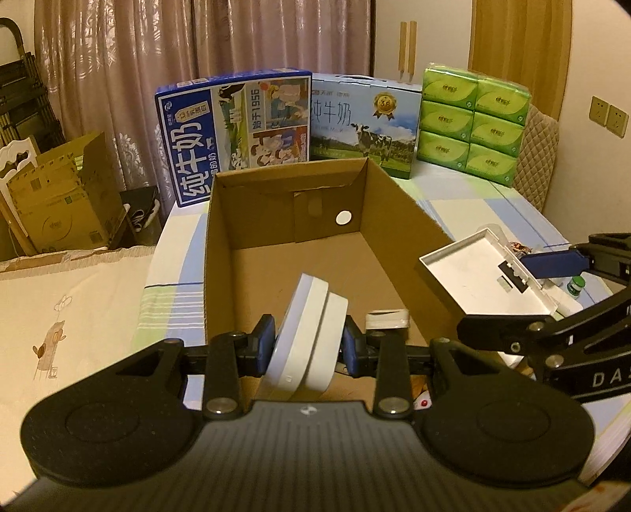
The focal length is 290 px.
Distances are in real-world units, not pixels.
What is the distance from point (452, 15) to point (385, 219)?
0.786 meters

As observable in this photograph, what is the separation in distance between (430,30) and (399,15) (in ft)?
0.892

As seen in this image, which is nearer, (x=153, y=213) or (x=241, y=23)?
(x=241, y=23)

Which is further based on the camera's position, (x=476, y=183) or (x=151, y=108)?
(x=151, y=108)

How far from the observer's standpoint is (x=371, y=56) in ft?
4.089

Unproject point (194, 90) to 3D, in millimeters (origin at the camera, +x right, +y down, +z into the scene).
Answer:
(-185, -259, 404)

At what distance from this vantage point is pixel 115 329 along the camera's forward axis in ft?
2.017

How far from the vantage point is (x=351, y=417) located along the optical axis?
0.186 ft

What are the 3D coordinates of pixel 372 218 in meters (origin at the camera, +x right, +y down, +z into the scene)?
(0.090, -0.044, 0.412)

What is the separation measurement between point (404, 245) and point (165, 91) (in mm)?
427

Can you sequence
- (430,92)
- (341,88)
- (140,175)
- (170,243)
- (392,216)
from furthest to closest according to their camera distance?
(140,175), (430,92), (341,88), (170,243), (392,216)

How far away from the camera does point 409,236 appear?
12.61 inches

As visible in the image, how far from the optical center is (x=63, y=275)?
29.84 inches

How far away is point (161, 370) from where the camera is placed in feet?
0.235

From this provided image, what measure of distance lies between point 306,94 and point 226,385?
20.99 inches

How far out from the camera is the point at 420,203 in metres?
0.544

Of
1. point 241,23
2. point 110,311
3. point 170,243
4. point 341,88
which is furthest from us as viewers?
point 241,23

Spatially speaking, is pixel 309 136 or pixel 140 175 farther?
pixel 140 175

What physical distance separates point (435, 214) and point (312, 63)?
1.156 metres

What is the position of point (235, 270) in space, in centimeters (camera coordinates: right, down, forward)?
(-10.1, 2.9, 39.9)

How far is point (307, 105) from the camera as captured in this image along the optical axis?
1.666 ft

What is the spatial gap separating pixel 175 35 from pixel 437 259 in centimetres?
157.1

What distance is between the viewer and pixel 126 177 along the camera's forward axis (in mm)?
1470
